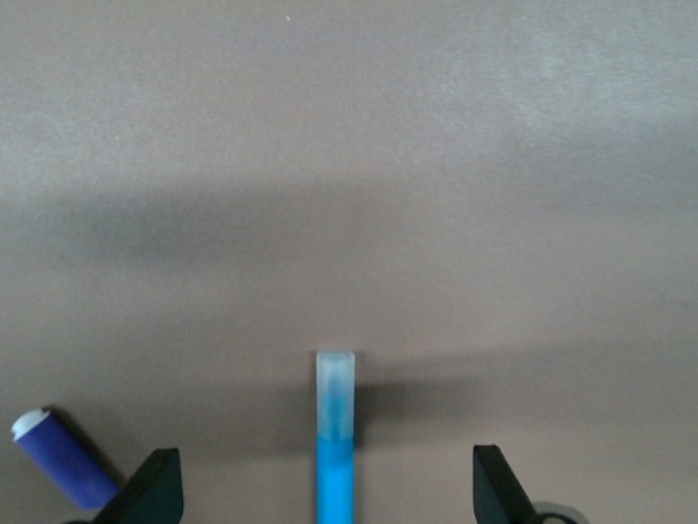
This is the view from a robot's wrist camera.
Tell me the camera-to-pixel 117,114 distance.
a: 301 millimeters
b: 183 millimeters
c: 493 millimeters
b
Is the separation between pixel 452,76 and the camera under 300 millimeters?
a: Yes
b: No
a
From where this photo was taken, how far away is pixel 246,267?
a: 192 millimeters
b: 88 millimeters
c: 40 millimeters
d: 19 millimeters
a
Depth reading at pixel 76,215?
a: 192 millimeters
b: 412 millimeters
a
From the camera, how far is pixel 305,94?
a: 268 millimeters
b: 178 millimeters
b
